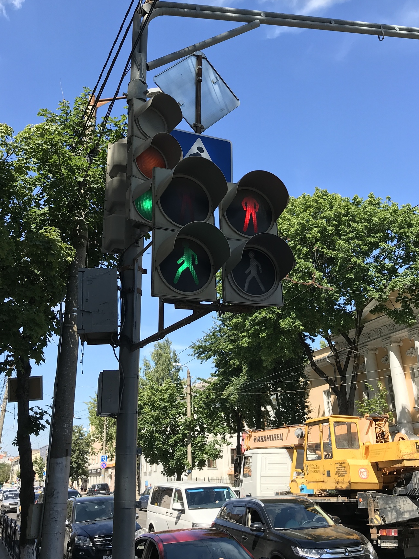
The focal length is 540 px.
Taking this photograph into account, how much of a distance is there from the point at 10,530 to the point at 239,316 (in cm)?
1683

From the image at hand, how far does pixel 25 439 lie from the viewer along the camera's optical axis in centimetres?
1250

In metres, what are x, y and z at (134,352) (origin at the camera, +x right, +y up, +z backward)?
(-0.62, -0.60, -4.51)

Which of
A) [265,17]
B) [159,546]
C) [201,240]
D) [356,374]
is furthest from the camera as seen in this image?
[356,374]

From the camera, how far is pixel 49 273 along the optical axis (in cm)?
970

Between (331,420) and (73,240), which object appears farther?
(331,420)

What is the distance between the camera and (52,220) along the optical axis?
425 inches

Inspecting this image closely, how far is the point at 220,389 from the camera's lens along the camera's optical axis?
119ft

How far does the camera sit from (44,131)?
11080 millimetres

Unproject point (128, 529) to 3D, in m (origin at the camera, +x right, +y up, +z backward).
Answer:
(-0.60, -1.85, -4.13)

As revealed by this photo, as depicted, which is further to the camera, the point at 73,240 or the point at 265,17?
the point at 73,240

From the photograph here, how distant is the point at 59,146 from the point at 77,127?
1.11 m

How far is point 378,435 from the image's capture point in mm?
14245

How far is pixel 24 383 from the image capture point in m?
12.5

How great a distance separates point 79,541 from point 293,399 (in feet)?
76.2

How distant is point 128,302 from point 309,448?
40.8 feet

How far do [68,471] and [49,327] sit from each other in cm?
330

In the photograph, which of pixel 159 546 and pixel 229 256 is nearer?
pixel 229 256

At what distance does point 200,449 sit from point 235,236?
32973 mm

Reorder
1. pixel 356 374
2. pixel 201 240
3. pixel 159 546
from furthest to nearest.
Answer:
pixel 356 374
pixel 159 546
pixel 201 240

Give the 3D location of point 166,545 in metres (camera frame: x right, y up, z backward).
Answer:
(-0.59, -3.69, -7.75)

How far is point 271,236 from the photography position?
3838 mm

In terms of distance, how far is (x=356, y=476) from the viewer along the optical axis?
13.5m
